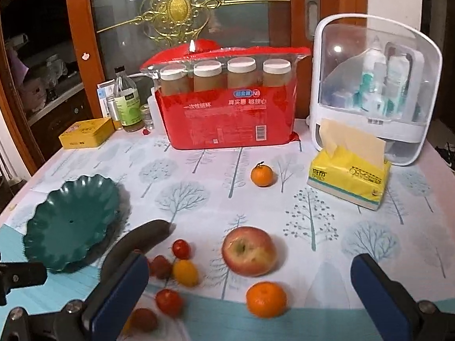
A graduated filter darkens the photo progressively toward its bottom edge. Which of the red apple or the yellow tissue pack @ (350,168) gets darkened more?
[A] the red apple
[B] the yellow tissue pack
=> A
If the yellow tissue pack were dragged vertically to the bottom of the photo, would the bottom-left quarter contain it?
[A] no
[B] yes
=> A
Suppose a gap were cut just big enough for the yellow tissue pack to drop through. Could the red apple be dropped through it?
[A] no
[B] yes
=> B
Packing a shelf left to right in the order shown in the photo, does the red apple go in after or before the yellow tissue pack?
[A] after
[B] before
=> B
